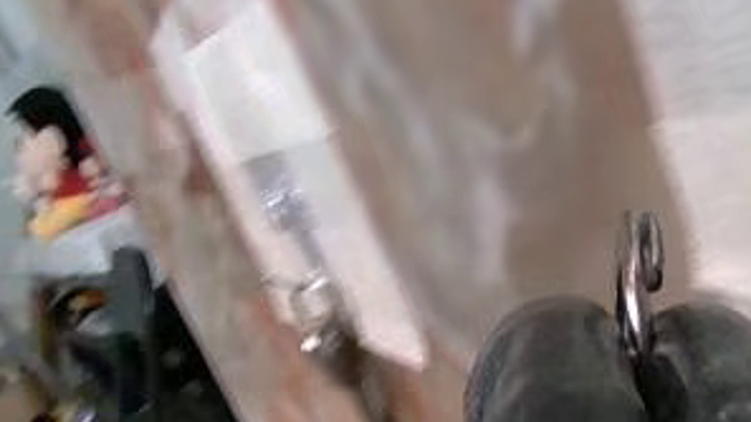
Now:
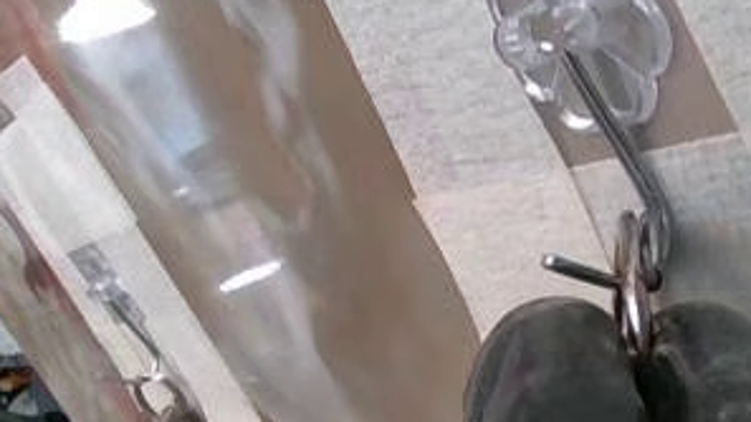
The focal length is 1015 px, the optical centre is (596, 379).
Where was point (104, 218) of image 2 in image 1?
[297, 128]
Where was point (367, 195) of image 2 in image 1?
[603, 118]
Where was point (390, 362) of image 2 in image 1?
[583, 278]
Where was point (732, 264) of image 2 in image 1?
out of view
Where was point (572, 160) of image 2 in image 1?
out of view
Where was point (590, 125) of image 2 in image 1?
out of view
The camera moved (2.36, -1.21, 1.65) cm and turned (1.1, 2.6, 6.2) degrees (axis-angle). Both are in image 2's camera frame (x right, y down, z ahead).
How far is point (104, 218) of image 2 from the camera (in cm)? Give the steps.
In image 1: (297, 128)
Lens distortion: small
Corrected for the turn = (297, 128) rotated by (-1.1, -2.6, -6.2) degrees = (223, 181)
Shift in x = 223 - 104 = 119 px
Pixels from centre = 223 - 596 = -373 px
Depth = (focal length * move right - pixels from centre * move ahead) / shift = (1015 * 2.36 - (-373) * 1.65) / 119 = (2395.4 - (-615.45)) / 119 = 3010.85 / 119 = 25.3 cm
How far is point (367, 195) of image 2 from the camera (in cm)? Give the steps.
In image 1: (603, 118)
Lens distortion: small
Corrected for the turn = (603, 118) rotated by (-1.1, -2.6, -6.2) degrees = (530, 142)
Shift in x = 530 - 367 = 163 px
Pixels from centre = 530 - 596 = -66 px
Depth = (focal length * move right - pixels from centre * move ahead) / shift = (1015 * 2.36 - (-66) * 1.65) / 163 = (2395.4 - (-108.9)) / 163 = 2504.3 / 163 = 15.4 cm
